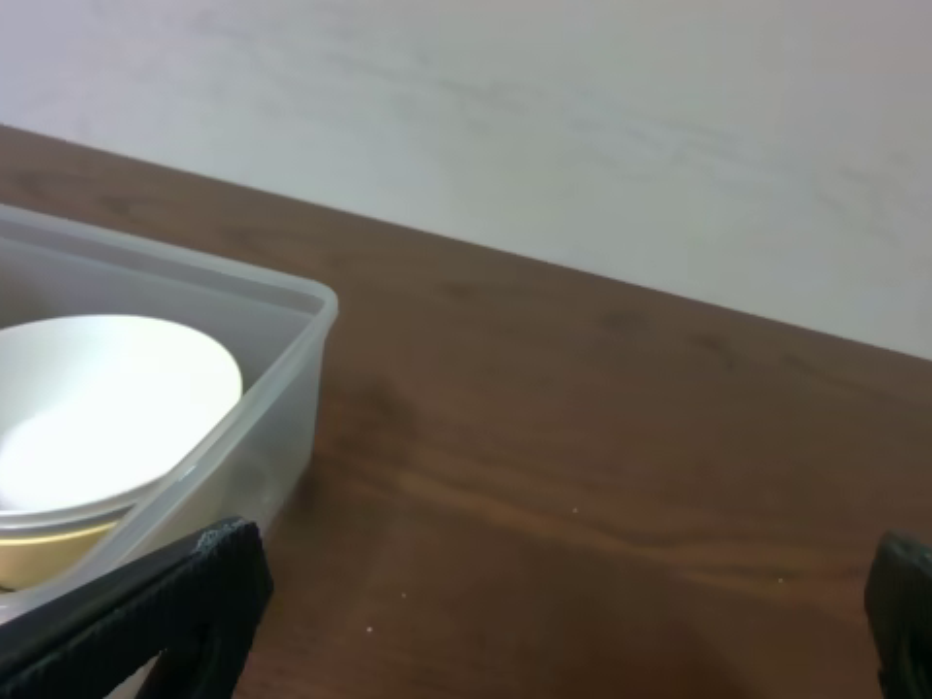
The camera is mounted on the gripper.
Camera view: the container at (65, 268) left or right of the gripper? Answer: left
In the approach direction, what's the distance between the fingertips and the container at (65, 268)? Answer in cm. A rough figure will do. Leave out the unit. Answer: 21
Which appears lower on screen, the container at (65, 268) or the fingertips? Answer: the fingertips
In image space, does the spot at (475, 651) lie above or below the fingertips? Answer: below
